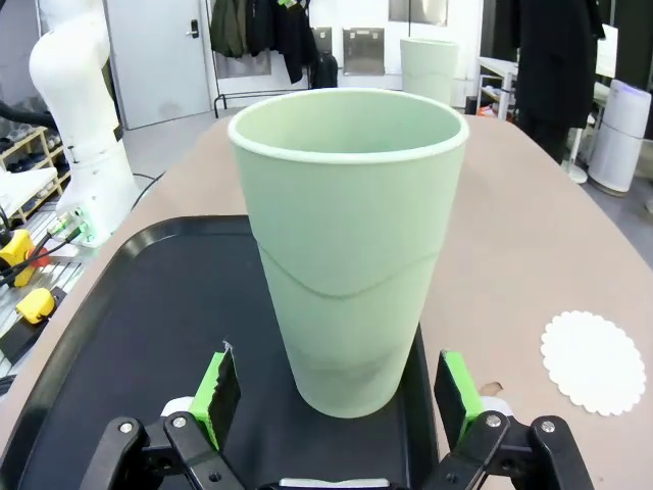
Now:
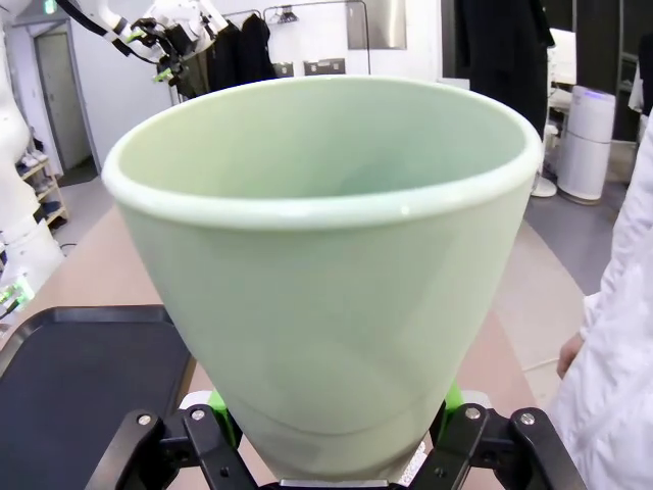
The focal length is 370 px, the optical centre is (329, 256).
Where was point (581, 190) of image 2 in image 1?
[610, 181]
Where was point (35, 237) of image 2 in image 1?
[111, 156]
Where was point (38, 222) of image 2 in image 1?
[118, 139]
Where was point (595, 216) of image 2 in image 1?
[621, 208]
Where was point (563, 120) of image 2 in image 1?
[599, 112]
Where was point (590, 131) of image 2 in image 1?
[625, 125]
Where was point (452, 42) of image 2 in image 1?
[492, 23]
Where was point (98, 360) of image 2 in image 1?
hidden
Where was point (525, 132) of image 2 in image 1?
moved
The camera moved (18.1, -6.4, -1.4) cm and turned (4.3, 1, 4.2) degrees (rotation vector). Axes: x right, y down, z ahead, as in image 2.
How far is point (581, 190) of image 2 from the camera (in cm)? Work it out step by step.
Match in image 1: (610, 181)
Lens distortion: too large to triangulate
Depth ≈ 227.8 cm
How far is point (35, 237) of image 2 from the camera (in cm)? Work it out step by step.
Match in image 1: (111, 156)
Lens distortion: too large to triangulate
Depth ≈ 55.2 cm
